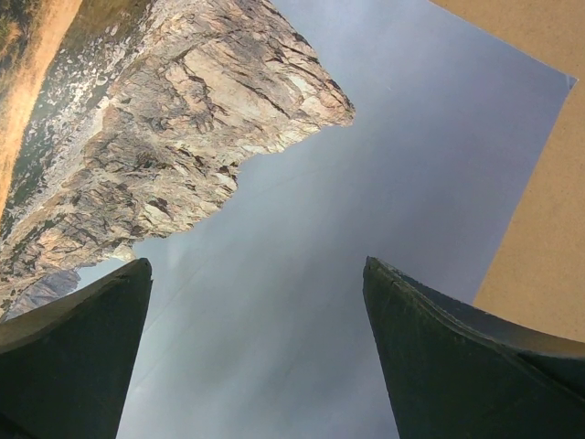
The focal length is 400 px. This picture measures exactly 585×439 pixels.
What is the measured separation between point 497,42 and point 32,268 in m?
0.243

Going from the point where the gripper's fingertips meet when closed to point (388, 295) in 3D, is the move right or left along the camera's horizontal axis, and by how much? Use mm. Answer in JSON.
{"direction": "right", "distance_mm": 43}

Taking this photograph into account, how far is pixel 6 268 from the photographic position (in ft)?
0.528

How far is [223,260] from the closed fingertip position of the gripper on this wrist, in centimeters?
3.9

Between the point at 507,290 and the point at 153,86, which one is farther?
the point at 507,290

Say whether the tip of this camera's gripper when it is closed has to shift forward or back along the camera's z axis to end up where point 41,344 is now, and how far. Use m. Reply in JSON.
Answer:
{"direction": "back", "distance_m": 0.077}

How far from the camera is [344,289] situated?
0.196 metres

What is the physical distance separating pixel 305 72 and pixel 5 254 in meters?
0.154

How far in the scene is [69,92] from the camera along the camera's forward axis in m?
0.158

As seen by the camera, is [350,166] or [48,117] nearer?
[48,117]

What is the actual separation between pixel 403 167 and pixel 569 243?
9.7cm

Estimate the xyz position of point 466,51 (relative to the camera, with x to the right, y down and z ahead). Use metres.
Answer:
(0.084, -0.081, 0.198)

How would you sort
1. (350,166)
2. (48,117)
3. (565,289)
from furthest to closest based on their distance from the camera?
(565,289)
(350,166)
(48,117)

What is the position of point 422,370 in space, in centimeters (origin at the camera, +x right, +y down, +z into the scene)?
(3.2, 3.7, 9.9)

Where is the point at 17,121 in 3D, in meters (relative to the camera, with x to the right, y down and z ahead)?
(-0.115, -0.041, 0.155)

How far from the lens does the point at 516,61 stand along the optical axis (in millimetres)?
203

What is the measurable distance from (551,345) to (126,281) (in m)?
0.107

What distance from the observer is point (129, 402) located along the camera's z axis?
7.05 inches

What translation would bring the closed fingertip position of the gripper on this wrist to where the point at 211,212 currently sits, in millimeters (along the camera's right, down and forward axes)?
(-23, -21, 30)

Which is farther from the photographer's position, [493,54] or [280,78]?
[493,54]

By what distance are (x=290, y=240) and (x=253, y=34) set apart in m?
0.094

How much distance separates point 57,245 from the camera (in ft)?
0.538

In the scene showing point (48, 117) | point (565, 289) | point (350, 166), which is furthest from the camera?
point (565, 289)

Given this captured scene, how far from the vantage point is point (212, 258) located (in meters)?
0.182

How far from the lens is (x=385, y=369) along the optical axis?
128 mm

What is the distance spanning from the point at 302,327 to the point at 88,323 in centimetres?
11.8

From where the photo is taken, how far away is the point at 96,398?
0.097 metres
